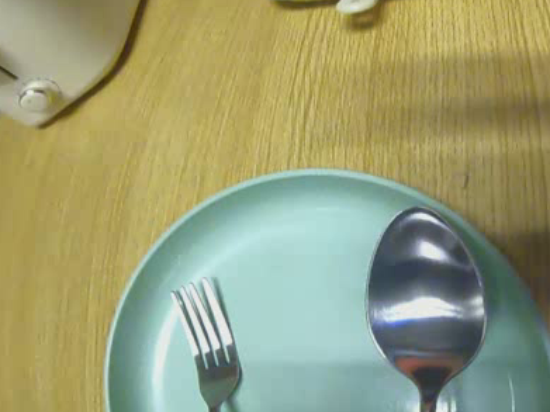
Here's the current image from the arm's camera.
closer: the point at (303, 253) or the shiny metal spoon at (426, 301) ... shiny metal spoon at (426, 301)
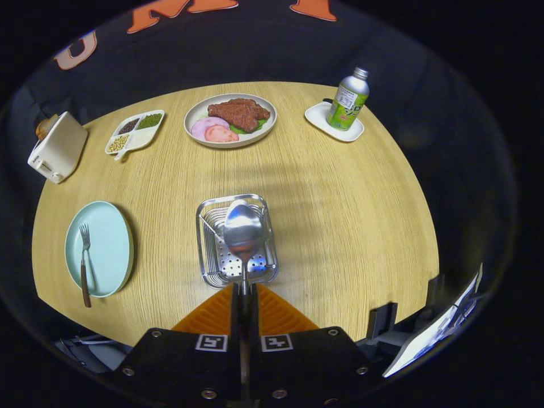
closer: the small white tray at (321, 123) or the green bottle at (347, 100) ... green bottle
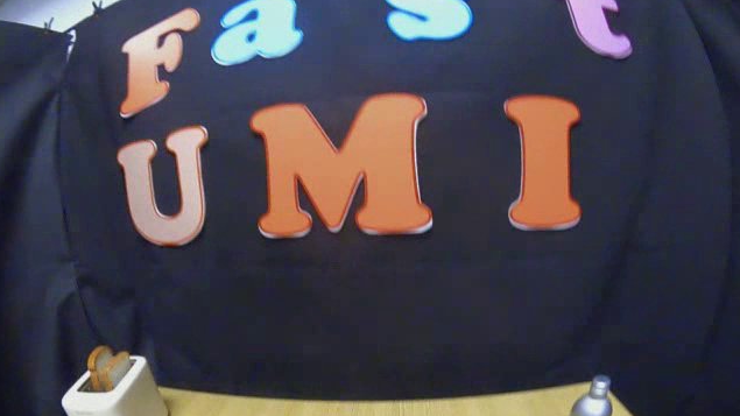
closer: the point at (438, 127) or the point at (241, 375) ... point at (438, 127)
